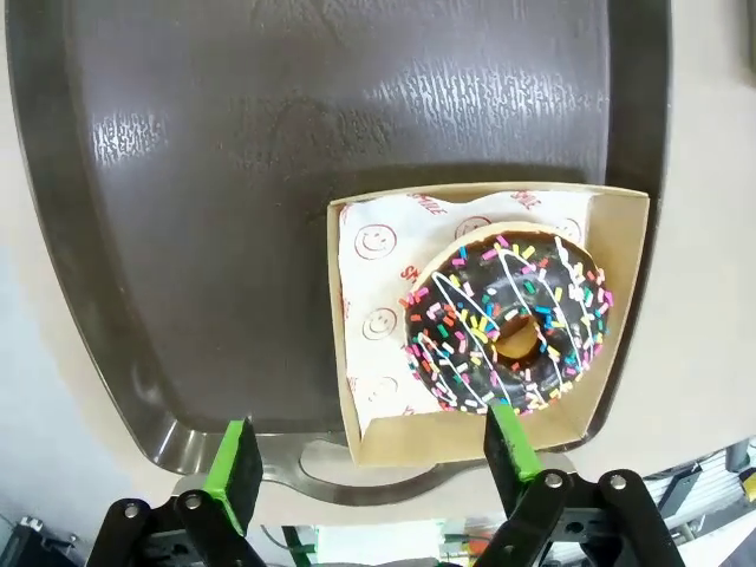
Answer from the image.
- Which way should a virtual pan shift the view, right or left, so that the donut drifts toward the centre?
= right
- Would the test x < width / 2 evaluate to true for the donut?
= no
